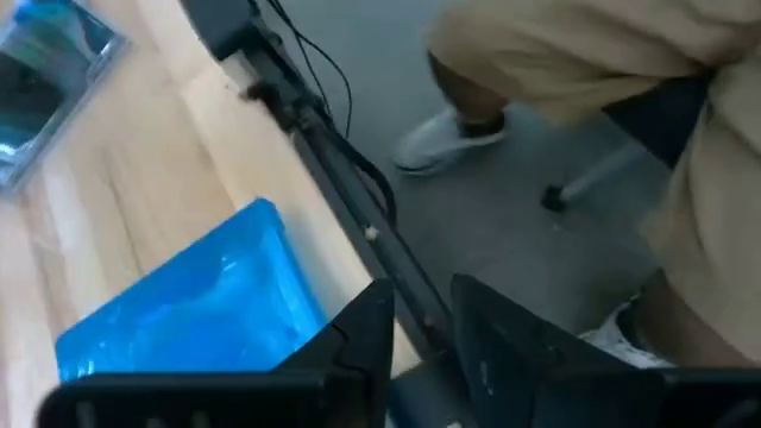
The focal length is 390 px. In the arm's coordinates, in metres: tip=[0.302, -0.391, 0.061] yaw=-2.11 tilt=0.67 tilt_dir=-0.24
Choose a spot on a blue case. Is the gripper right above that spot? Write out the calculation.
Blue case: at (220, 314)
Spot straight below the gripper: (440, 301)
Offset right in the picture ~ -0.092 m
Offset up in the picture ~ -0.005 m
Picture right, in the arm's axes = (cos(yaw), sin(yaw)) = (cos(-2.11), sin(-2.11)) = (-0.513, -0.858)
Picture up, in the arm's axes = (-sin(yaw), cos(yaw)) = (0.858, -0.513)
Move = offset right * picture right + offset up * picture up = -0.092 * (-0.513, -0.858) + (-0.005) * (0.858, -0.513) = (0.043, 0.082) m
Target = tip + move = (0.302, -0.391) + (0.043, 0.082) = (0.345, -0.309) m
Distance to move = sqrt(0.043**2 + 0.082**2) = 0.093 m
Lined up (within 0.02 m)? 0.093 >= 0.02, so no
